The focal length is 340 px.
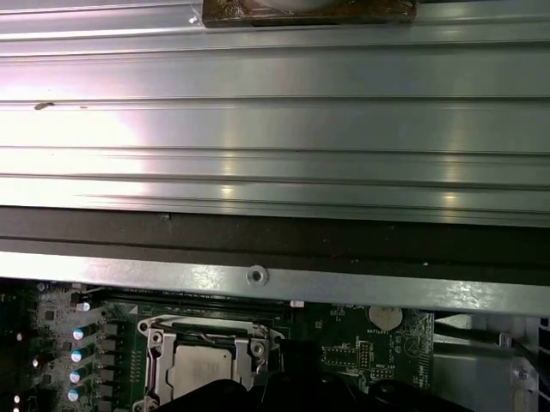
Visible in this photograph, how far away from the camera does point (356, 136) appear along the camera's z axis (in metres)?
0.254

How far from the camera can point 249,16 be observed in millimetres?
257

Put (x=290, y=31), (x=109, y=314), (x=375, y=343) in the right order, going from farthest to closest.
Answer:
(x=290, y=31) > (x=109, y=314) > (x=375, y=343)

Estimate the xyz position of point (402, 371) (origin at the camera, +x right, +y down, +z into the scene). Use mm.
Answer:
(79, 100, 210)

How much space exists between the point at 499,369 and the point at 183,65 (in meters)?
0.314

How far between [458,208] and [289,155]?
0.419 ft

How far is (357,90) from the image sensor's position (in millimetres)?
253

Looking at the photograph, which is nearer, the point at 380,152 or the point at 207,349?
the point at 207,349

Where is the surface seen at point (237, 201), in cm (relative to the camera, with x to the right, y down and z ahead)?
(-2.9, -0.7, 26.6)

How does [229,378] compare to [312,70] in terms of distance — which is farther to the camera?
[312,70]

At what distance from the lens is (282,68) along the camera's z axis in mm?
261

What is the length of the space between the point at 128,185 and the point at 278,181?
0.126 m

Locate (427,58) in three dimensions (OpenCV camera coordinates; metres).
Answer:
(0.111, -0.110, 0.244)

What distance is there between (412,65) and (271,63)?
0.105 metres

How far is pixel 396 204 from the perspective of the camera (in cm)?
24.6

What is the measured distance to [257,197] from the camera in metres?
0.264

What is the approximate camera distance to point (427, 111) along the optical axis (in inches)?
9.66

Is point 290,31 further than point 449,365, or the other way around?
point 290,31

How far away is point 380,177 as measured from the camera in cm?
25.0

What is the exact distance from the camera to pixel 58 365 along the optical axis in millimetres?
242

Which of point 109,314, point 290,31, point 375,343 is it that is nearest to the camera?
point 375,343

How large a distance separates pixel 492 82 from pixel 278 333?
0.751ft

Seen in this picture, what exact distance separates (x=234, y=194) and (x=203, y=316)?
0.094 meters
